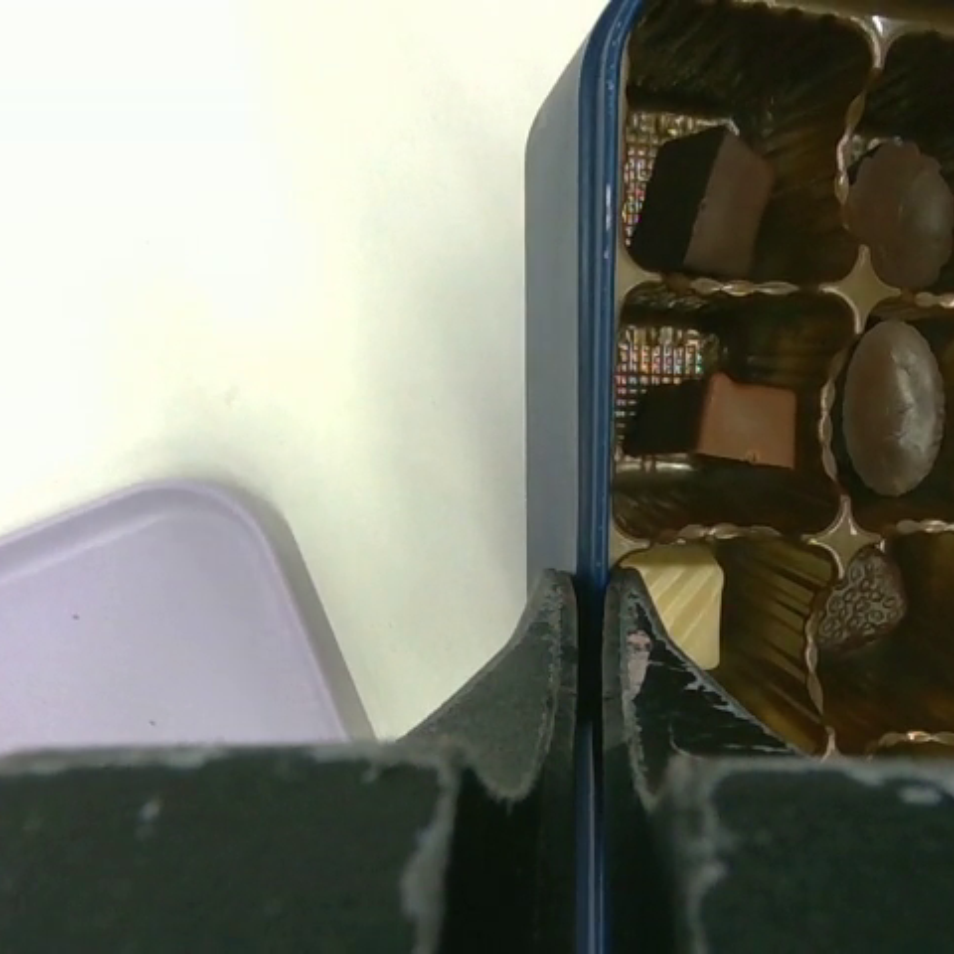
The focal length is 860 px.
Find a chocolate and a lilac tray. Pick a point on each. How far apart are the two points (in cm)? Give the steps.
Chocolate: pixel (714, 177), depth: about 16.2 cm
Lilac tray: pixel (112, 631), depth: about 25.7 cm
Gap in the image plane: about 19.8 cm
Depth gap = 25.7 - 16.2 = 9.5 cm
Distance = sqrt(gap in the image plane^2 + depth gap^2) = sqrt(19.8^2 + 9.5^2) = 22.0 cm
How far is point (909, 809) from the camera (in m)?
0.033
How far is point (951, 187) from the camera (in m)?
0.181
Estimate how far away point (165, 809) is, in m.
0.032
